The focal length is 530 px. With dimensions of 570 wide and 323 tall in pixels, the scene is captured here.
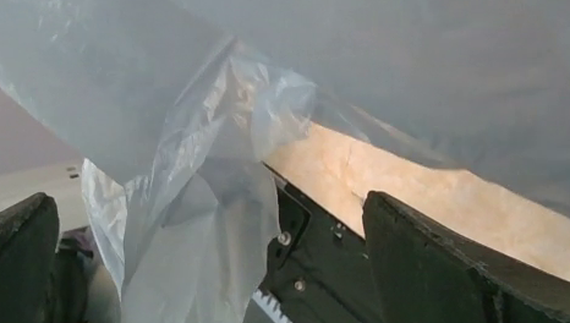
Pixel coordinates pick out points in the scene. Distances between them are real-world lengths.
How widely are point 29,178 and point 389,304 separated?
403mm

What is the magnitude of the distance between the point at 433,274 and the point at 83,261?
82.7 centimetres

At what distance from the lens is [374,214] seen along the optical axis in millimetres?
146

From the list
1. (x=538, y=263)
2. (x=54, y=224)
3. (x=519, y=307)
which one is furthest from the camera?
(x=538, y=263)

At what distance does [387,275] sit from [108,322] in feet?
2.396

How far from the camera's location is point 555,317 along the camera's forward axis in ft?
0.239

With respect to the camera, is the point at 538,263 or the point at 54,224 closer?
the point at 54,224

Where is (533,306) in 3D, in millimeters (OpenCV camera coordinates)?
(34, 20, 79)

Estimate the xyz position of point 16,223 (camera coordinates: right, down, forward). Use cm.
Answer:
(-6.0, 1.4, 11.3)

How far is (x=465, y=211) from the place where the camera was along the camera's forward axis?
0.450m

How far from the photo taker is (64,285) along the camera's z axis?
0.805m

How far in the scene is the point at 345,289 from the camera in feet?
1.682

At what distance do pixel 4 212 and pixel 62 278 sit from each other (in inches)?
30.32

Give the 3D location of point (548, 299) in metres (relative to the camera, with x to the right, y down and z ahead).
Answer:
(0.038, 0.020, 0.083)

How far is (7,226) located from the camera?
0.359ft

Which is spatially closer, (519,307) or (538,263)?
(519,307)

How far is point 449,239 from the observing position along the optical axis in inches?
4.45

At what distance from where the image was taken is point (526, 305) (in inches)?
3.13

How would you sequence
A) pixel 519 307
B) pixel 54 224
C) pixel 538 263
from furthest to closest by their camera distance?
pixel 538 263, pixel 54 224, pixel 519 307

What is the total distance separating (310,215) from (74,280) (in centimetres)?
46.4

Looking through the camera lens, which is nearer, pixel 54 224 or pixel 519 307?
pixel 519 307

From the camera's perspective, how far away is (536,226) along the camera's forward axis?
0.415m
